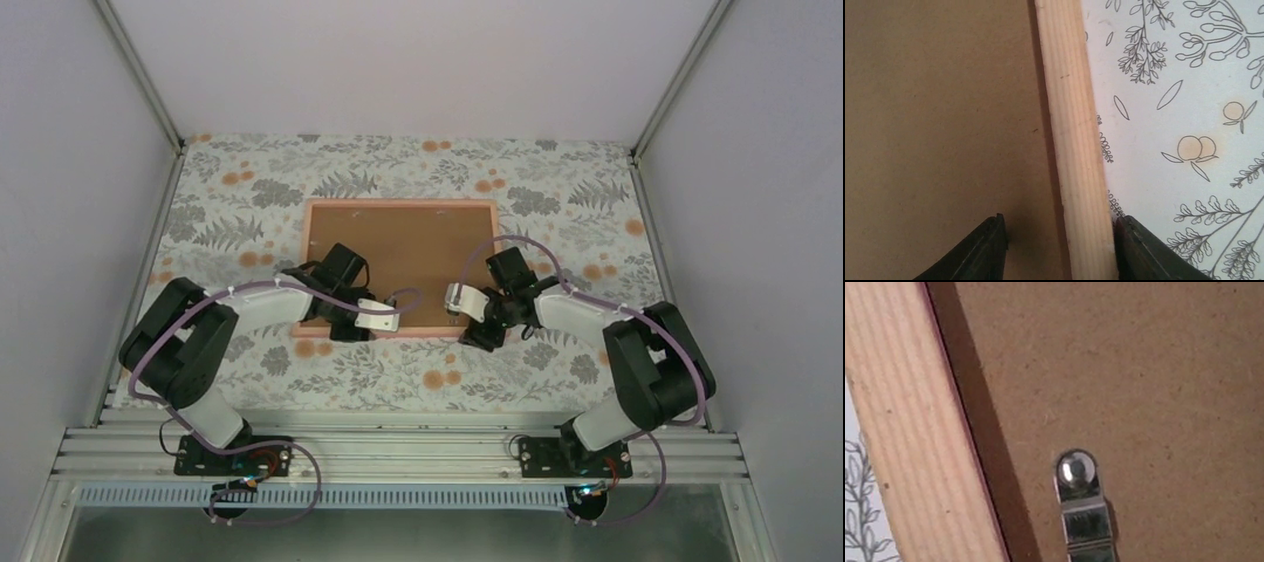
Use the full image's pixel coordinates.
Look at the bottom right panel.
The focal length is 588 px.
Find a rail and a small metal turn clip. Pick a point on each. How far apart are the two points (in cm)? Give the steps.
Rail: at (910, 457), depth: about 9.5 cm
Small metal turn clip: at (1086, 526), depth: about 10.6 cm
Difference in the image plane: about 3.2 cm
Depth difference = 10.6 - 9.5 = 1.1 cm
Straight-line distance = sqrt(difference in the image plane^2 + depth difference^2) = sqrt(3.2^2 + 1.1^2) = 3.4 cm
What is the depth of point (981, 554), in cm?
9.5
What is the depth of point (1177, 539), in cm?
10.7
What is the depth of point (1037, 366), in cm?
10.9
